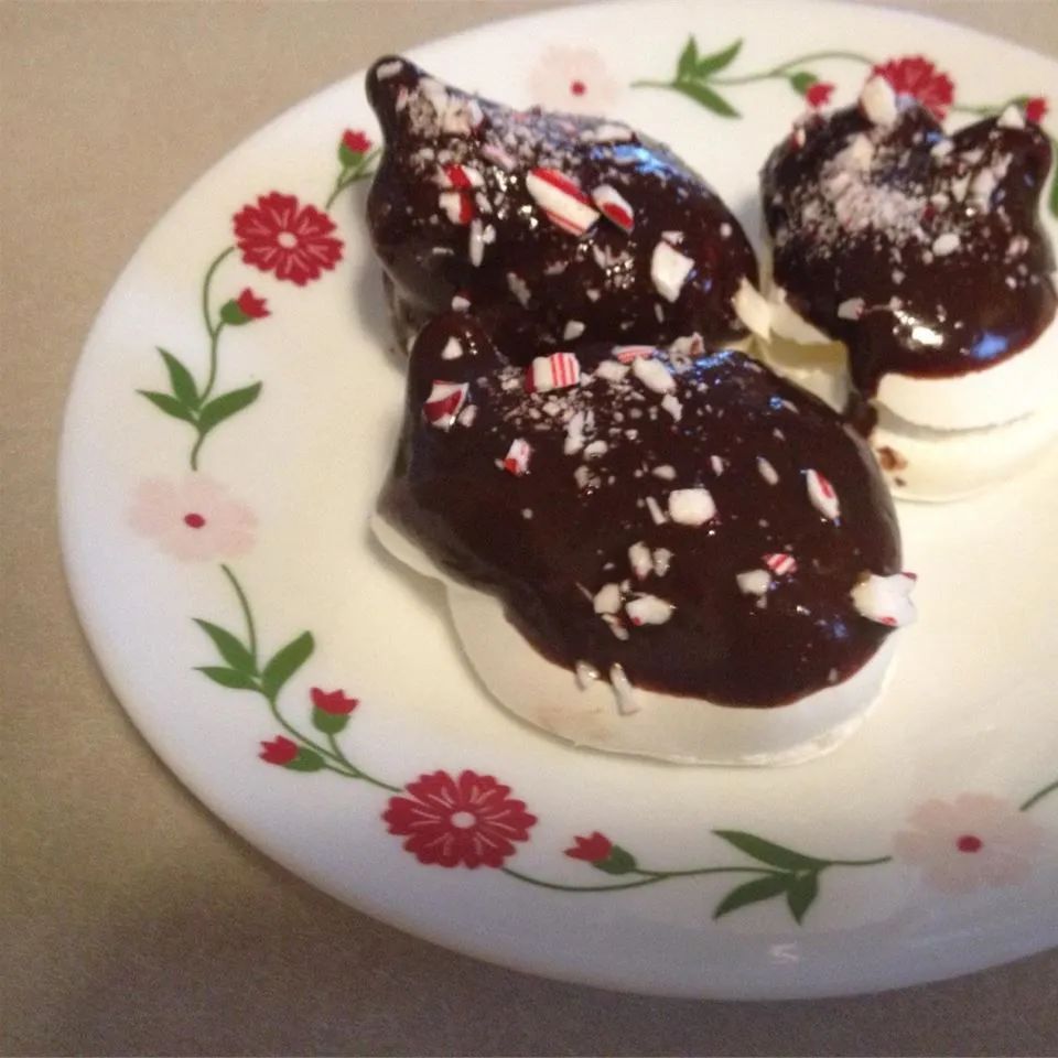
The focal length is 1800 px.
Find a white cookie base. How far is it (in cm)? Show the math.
Position in the image: (654, 709)
Opposite edges: (380, 541), (839, 744)
Span in pixels = √((839 - 380)² + (744 - 541)²) = 502 px
Actual span ≈ 7.1 cm
Distance = focal length · actual span / span in pixels = 1800 · 7.1 / 502 = 25.5 cm
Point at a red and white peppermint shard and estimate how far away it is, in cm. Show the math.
Position in the image: (561, 201)
Opposite edges: (530, 171), (591, 228)
Span in pixels = √((591 - 530)² + (228 - 171)²) = 83 px
Actual span ≈ 1.3 cm
Distance = focal length · actual span / span in pixels = 1800 · 1.3 / 83 = 28.2 cm
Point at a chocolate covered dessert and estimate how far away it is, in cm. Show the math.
Position in the image: (649, 542)
Opposite edges: (407, 414), (883, 670)
Span in pixels = √((883 - 407)² + (670 - 414)²) = 540 px
Actual span ≈ 7.5 cm
Distance = focal length · actual span / span in pixels = 1800 · 7.5 / 540 = 25.0 cm
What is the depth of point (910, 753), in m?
0.264
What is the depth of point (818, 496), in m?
0.249
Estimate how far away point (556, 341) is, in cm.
27.9
